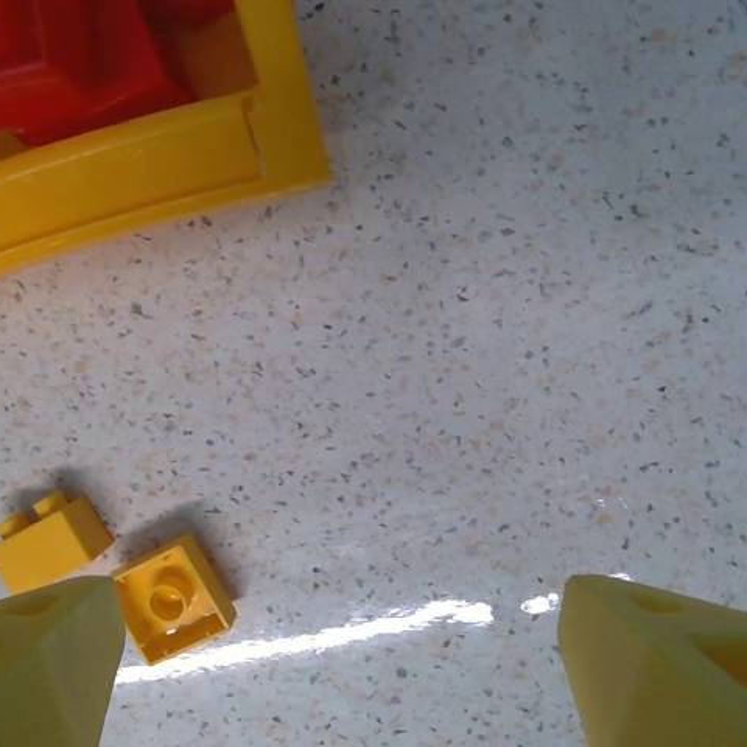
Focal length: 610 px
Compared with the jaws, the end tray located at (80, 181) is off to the left.
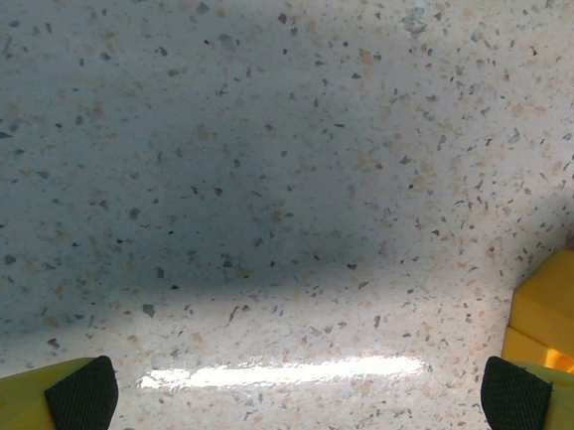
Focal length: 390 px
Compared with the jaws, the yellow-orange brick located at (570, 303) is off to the right.
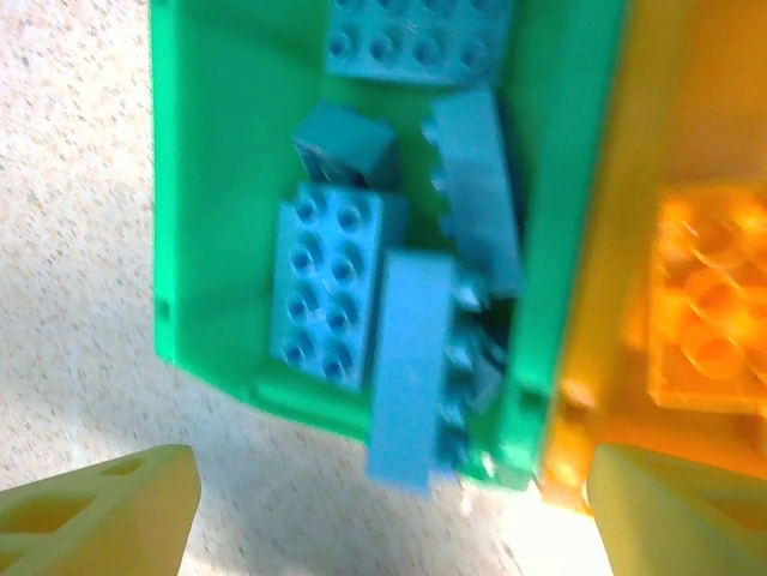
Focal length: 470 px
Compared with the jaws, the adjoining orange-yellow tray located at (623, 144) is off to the right.
